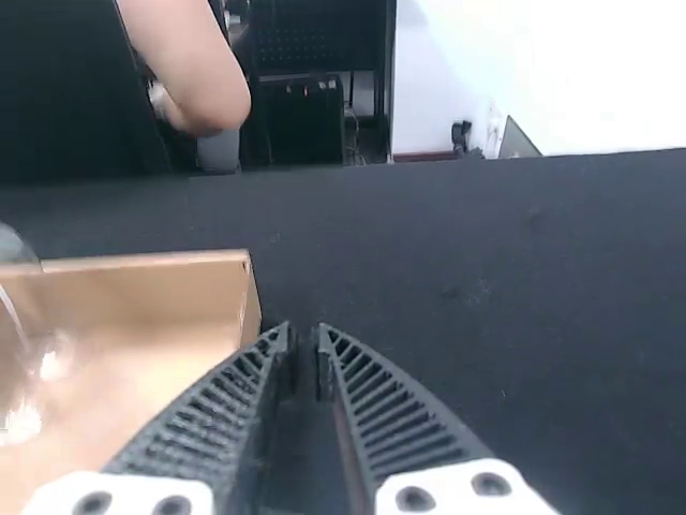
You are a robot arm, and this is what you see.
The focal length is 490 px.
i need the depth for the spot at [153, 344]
0.29 metres
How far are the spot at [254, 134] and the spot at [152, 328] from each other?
0.98 metres
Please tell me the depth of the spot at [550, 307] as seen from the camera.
0.29 metres
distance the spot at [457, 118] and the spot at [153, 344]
1.26 metres
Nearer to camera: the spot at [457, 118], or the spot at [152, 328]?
the spot at [152, 328]
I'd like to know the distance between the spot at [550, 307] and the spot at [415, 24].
1.19 metres
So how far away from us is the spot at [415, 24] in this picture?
1.29 metres
